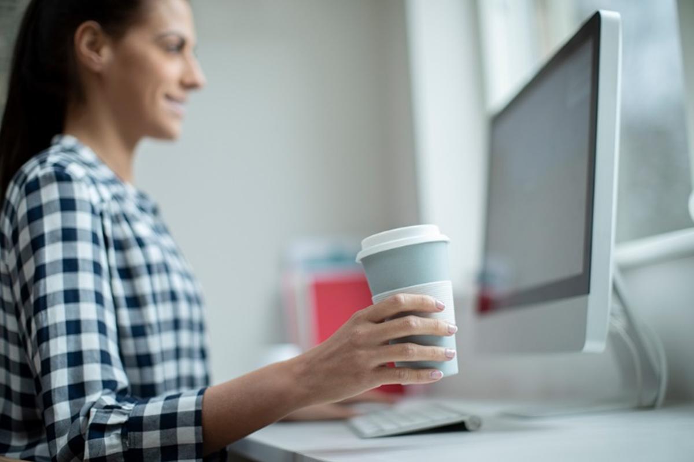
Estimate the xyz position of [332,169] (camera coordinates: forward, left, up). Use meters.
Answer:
(2.36, 0.05, 0.20)

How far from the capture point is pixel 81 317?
2.94 feet

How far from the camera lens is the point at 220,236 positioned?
7.27ft

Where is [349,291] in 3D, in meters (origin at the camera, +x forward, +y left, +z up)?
(2.11, -0.01, -0.18)

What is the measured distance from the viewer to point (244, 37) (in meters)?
2.31

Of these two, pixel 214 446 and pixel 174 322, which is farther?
pixel 174 322

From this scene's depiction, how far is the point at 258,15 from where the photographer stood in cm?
233

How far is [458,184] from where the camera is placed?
2.16 m

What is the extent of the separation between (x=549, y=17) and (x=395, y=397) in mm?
1121

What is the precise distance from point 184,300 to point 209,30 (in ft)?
4.27

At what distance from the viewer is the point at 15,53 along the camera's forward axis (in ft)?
4.19

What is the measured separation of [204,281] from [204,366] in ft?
2.99

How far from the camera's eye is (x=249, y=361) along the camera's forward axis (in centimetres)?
218

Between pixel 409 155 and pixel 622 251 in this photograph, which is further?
pixel 409 155

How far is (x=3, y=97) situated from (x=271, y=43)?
0.83m

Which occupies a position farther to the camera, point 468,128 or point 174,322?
point 468,128

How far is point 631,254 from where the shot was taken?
1.30m

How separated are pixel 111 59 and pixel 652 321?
1.03 meters

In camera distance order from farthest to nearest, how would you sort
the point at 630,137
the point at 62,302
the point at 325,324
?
the point at 325,324 → the point at 630,137 → the point at 62,302

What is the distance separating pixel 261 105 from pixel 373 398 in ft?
3.87

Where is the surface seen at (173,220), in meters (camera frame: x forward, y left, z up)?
(2.17, 0.52, 0.03)

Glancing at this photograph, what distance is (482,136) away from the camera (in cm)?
220

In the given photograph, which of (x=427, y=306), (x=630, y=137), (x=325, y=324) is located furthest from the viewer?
(x=325, y=324)
